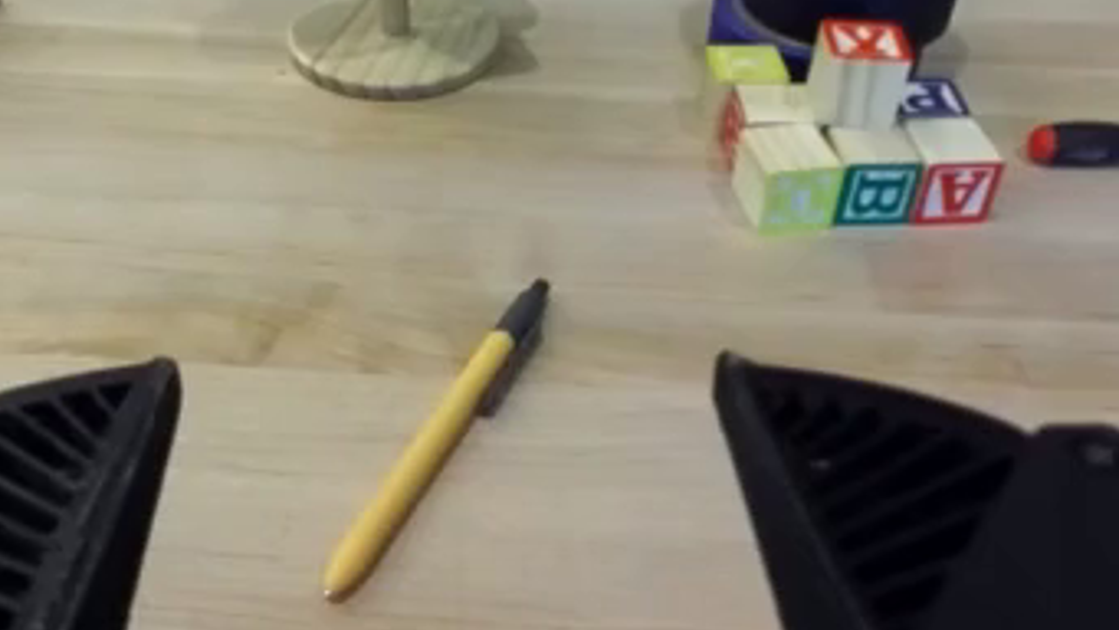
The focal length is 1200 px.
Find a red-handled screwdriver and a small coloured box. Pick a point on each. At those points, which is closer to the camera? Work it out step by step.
Red-handled screwdriver: at (1077, 142), depth ≈ 48.9 cm
Small coloured box: at (785, 172), depth ≈ 44.4 cm
Comparison: 44.4 < 48.9
Closer to the camera: small coloured box
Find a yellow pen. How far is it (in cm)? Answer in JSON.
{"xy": [470, 401], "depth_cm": 38.4}
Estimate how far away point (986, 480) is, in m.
0.141
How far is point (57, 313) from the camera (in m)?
0.429
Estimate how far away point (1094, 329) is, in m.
0.421
